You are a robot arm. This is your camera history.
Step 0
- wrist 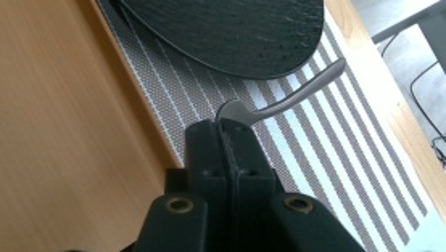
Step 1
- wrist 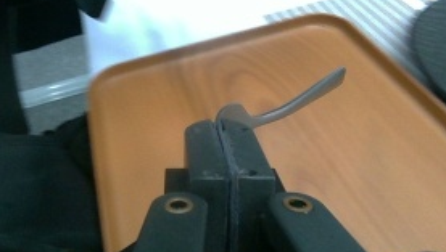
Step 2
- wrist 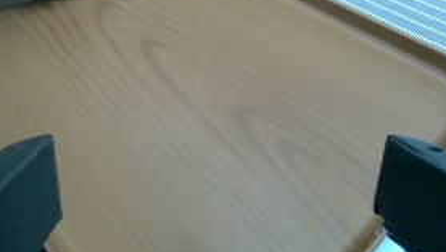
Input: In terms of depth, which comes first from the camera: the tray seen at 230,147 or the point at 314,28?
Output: tray seen at 230,147
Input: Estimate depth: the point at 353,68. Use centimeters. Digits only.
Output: 25.7
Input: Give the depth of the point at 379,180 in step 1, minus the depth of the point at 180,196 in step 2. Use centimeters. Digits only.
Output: 5.0
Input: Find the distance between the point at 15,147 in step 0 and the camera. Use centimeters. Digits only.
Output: 14.5
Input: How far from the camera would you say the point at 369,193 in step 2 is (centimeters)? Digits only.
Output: 20.6
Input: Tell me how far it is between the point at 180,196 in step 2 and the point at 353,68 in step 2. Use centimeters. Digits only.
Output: 15.1
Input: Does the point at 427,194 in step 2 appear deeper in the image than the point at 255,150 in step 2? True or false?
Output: False.
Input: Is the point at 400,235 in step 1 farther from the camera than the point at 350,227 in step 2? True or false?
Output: True.
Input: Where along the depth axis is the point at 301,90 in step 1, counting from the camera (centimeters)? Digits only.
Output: 31.5
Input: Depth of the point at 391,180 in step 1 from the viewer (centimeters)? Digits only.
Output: 25.4
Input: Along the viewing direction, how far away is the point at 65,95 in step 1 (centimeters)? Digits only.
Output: 141.0
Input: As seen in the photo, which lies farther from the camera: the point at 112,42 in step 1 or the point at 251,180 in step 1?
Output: point at 112,42 in step 1
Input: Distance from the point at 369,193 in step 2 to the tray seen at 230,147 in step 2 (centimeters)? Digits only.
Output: 8.3
